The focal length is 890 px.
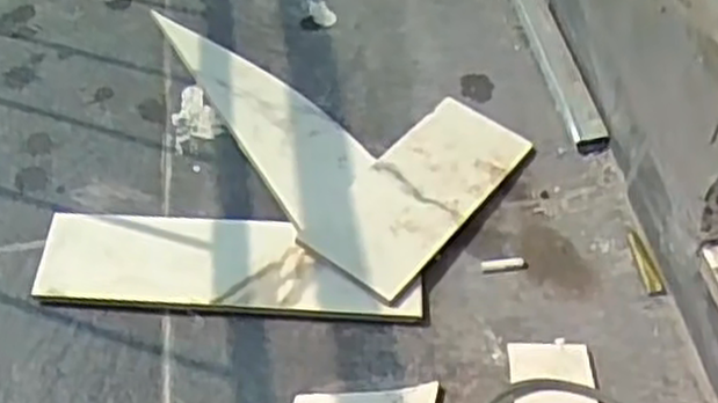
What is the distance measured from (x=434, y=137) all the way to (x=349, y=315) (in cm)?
18.6

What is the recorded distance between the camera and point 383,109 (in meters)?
0.822

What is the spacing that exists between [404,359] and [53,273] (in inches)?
11.12

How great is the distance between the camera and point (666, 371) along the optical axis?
0.656 metres

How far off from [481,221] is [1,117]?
1.509ft

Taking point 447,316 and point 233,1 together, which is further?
point 233,1

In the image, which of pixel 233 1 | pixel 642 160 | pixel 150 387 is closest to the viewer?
pixel 150 387

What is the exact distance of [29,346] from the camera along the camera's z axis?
0.660 meters

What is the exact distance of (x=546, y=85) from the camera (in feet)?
2.741

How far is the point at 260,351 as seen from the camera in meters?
0.660

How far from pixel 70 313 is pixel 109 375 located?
0.067 m

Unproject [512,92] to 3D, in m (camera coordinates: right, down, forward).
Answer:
(0.138, -0.100, 0.835)

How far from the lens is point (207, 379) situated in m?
0.645

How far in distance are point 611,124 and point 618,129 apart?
0.87 inches

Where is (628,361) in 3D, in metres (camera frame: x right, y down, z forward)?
(0.190, 0.114, 0.660)

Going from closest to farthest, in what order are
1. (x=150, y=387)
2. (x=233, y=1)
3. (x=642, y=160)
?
1. (x=150, y=387)
2. (x=642, y=160)
3. (x=233, y=1)

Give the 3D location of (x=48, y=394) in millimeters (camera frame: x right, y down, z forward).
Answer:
(-227, 142, 634)

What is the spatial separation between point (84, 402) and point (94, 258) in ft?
0.403

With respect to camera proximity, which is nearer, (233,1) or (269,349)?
(269,349)

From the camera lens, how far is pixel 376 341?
0.670 m

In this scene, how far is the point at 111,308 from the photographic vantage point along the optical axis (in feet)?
2.225

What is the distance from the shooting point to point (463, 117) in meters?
0.794
